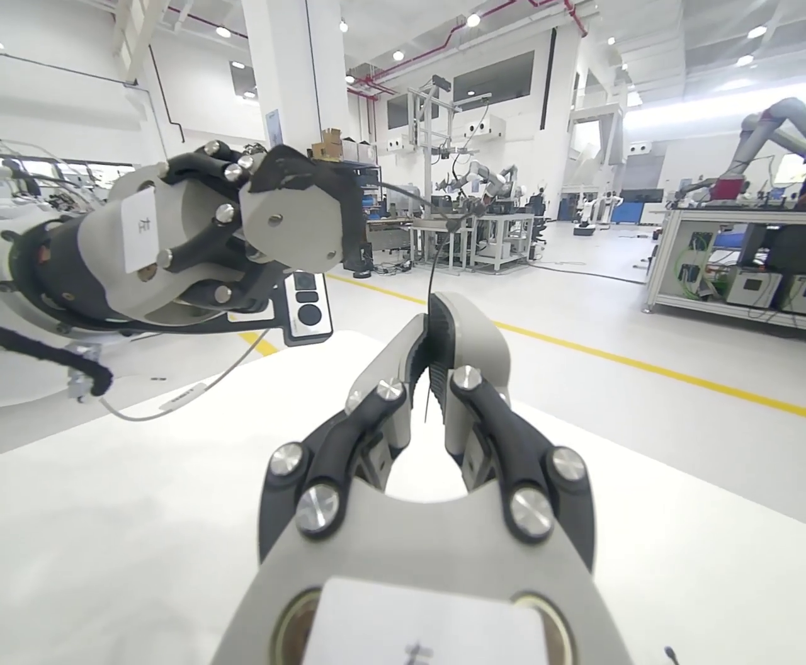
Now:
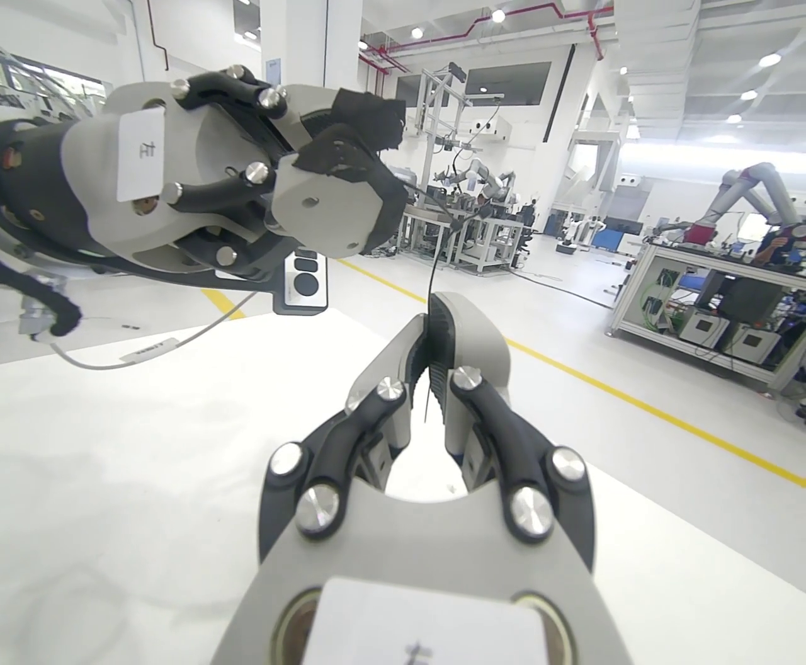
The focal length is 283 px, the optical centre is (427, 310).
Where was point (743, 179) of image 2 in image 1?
[765, 121]
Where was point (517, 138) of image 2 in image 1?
[513, 131]
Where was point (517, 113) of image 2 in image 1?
[509, 107]
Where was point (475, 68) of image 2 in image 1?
[459, 75]
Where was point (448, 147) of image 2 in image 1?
[445, 155]
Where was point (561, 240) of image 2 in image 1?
[577, 223]
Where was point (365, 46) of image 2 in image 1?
[352, 80]
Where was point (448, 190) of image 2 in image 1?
[453, 196]
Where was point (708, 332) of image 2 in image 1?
[758, 290]
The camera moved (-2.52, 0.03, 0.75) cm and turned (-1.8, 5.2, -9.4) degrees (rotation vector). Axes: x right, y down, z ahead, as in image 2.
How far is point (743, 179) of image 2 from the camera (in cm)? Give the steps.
Match in image 1: (765, 121)
Lens distortion: small
Corrected for the turn = (765, 121) rotated by (1.8, -5.2, 9.4) degrees = (737, 179)
Shift in x = 737 - 743 = -6 px, too small to triangulate
Depth by eye ~ 237.6 cm
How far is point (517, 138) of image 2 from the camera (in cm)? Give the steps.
Match in image 1: (513, 131)
Lens distortion: small
Corrected for the turn = (513, 131) rotated by (1.8, -5.2, 9.4) degrees = (515, 138)
Shift in x = 515 - 517 = -2 px, too small to triangulate
Depth by eye ~ 585.4 cm
